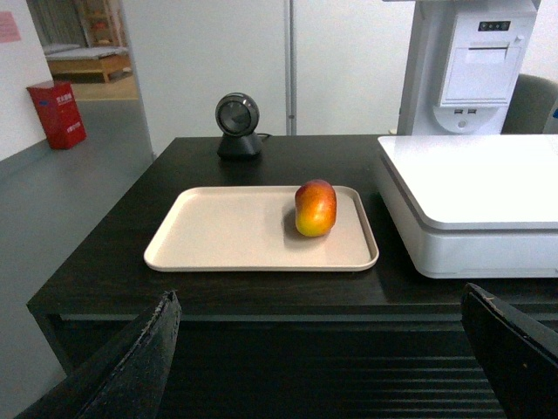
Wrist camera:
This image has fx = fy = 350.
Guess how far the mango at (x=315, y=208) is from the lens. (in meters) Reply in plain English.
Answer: Close to 0.472 metres.
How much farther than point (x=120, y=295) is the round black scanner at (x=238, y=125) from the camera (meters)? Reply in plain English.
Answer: The round black scanner at (x=238, y=125) sits 0.333 metres further back.
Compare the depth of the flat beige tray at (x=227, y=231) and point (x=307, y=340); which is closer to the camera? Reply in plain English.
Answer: Point (x=307, y=340) is closer to the camera.
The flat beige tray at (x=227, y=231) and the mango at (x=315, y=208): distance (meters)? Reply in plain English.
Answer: Roughly 0.135 metres in a straight line.
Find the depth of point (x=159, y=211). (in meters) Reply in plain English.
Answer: Approximately 0.572 metres.
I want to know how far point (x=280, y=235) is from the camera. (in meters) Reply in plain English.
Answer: It's roughly 0.500 metres from the lens.
